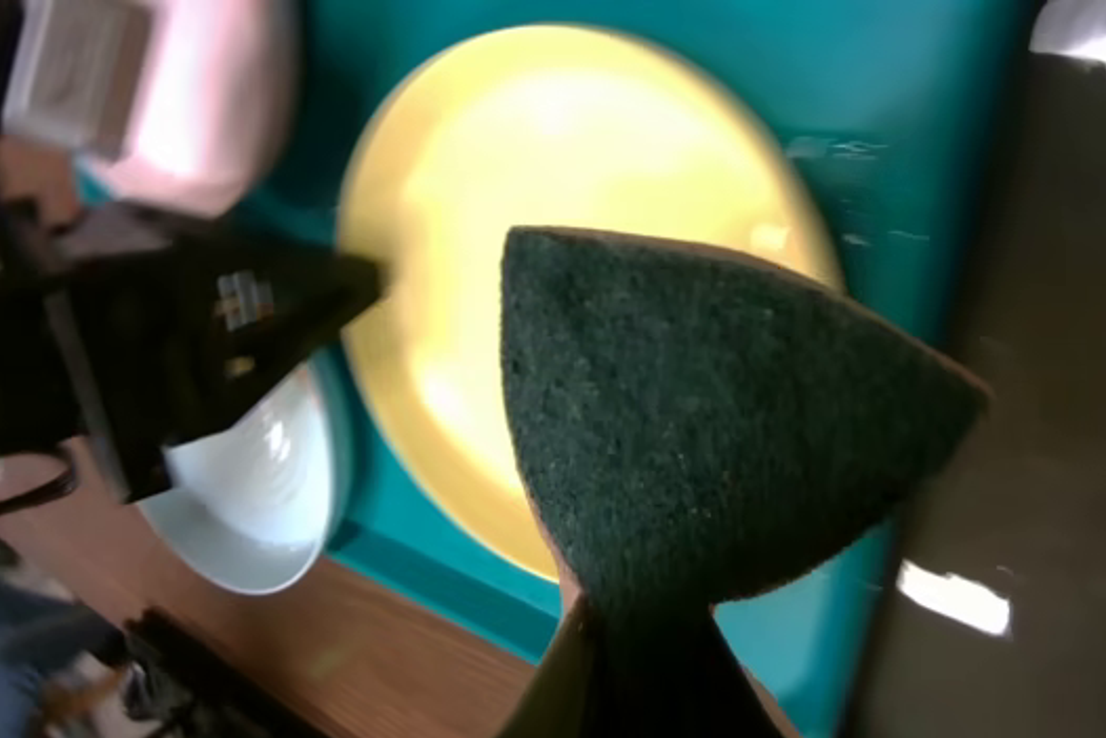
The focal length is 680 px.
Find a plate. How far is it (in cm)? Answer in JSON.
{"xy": [556, 127], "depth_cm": 21.6}
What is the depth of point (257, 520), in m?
0.363
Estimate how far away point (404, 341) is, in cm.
27.3
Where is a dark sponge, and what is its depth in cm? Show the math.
Location: (734, 417)
Endpoints: (509, 418), (958, 438)
Apparent size = sqrt((958 - 509)^2 + (438 - 418)^2) = 449 px
True size ≈ 4.8 cm
Distance from the camera = focal length * true size / apparent size = 680 * 4.8 / 449 = 7.3 cm
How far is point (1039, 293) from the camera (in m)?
0.169
